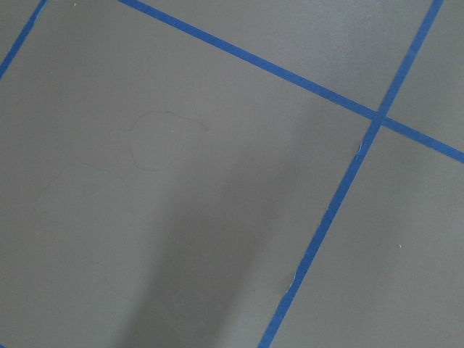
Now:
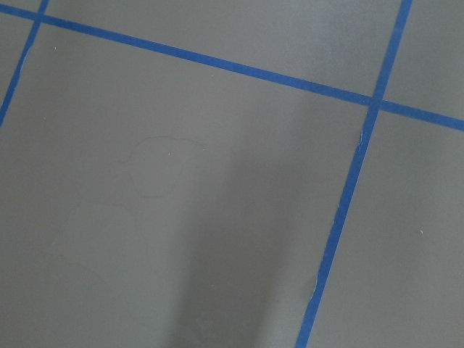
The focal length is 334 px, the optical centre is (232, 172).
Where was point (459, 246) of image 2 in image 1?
[431, 265]
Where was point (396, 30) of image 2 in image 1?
[409, 53]
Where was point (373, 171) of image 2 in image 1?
[366, 182]
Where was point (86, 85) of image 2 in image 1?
[100, 47]
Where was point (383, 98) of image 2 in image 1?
[387, 115]
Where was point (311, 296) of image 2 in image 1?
[286, 291]
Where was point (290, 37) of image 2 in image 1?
[310, 40]
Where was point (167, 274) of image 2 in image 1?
[151, 247]
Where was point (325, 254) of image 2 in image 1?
[307, 253]
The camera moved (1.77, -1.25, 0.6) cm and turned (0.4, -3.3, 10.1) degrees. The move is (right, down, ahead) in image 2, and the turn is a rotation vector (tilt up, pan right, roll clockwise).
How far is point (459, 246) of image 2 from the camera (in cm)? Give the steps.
In image 1: (431, 265)
Lens distortion: small
With the camera's turn undone = (431, 265) rotated by (-0.4, 3.3, -10.1) degrees = (473, 232)
Disparity in x = 473 - 459 = 14 px
Pixels from centre = 473 - 232 = 241 px
Depth = (focal length * move right - pixels from centre * move ahead) / disparity = (334 * 1.77 - 241 * 0.6) / 14 = (591.18 - 144.6) / 14 = 446.58 / 14 = 31.9 cm
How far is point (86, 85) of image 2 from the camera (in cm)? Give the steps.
In image 1: (100, 47)
Lens distortion: small
With the camera's turn undone = (100, 47) rotated by (-0.4, 3.3, -10.1) degrees = (103, 75)
Disparity in x = 103 - 86 = 17 px
Pixels from centre = 103 - 232 = -129 px
Depth = (focal length * move right - pixels from centre * move ahead) / disparity = (334 * 1.77 - (-129) * 0.6) / 17 = (591.18 - (-77.4)) / 17 = 668.58 / 17 = 39.3 cm
